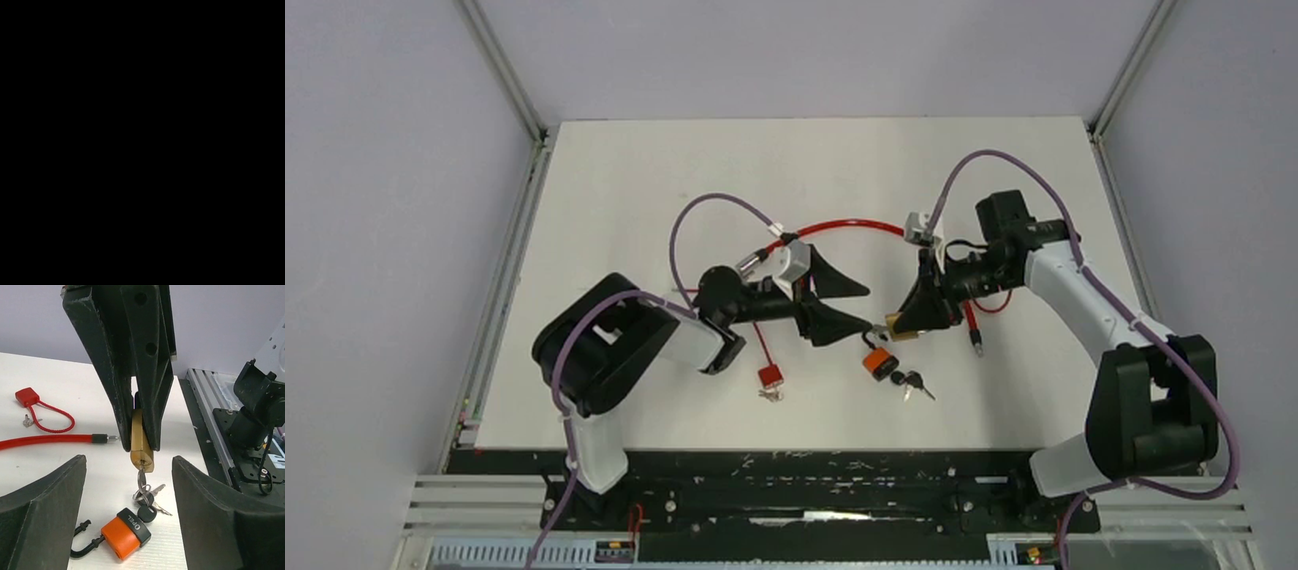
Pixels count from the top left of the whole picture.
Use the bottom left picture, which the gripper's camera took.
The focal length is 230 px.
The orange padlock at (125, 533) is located 15 cm from the end effector's fingertips.
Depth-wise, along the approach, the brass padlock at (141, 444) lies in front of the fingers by 2 cm.
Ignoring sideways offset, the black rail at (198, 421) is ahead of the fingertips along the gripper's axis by 26 cm.
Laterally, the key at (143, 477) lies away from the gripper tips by 1 cm to the right.
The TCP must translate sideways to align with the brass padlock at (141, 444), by 1 cm to the right.
